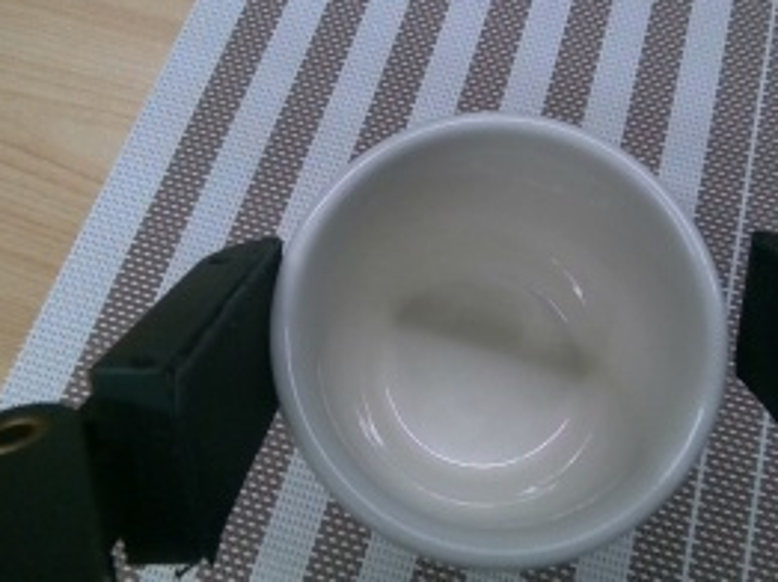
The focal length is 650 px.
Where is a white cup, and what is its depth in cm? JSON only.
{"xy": [500, 313], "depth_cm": 10.2}
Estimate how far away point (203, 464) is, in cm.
6.7
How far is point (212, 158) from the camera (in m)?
0.171
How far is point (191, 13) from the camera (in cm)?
18.6
